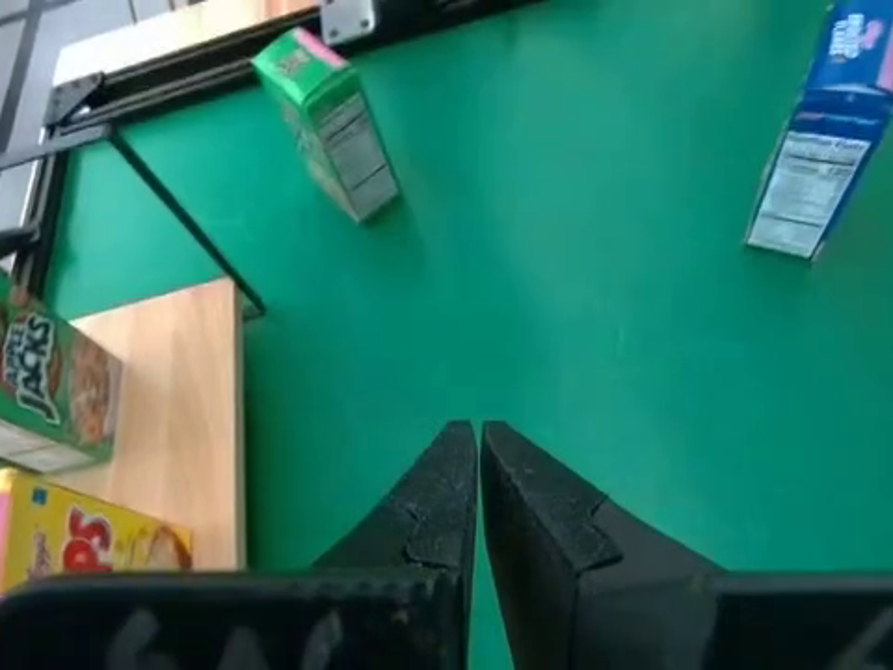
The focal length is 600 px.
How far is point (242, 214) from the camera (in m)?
0.50
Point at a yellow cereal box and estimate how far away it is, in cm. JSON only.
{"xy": [10, 529], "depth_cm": 22.2}
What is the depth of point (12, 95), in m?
2.25
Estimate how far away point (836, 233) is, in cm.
38.1
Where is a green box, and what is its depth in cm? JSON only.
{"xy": [311, 80], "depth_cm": 36.8}
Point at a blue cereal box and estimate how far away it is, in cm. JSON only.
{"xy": [836, 127], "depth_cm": 29.3}
